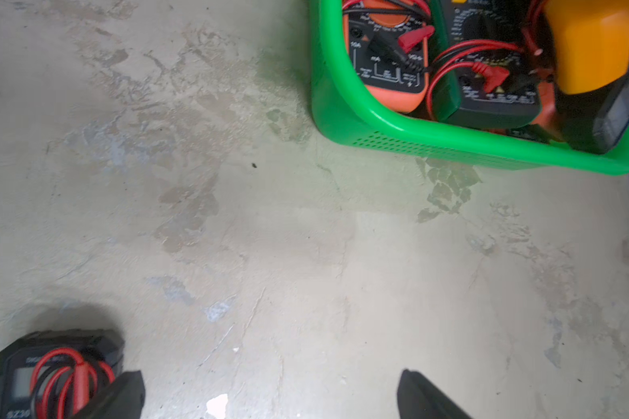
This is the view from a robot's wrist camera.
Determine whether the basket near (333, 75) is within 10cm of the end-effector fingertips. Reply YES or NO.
NO.
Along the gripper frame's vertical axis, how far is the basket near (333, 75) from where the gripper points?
Up 9.5cm.
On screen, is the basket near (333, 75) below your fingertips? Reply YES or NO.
NO.
